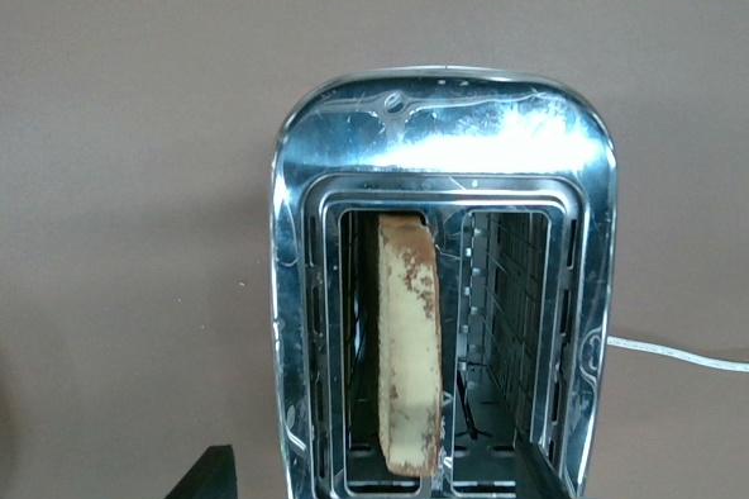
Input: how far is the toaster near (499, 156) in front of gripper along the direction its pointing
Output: 1.9 in
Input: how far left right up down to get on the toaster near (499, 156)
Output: 1.9 in right, 4.1 in up
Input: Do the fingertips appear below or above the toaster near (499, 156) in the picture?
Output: below
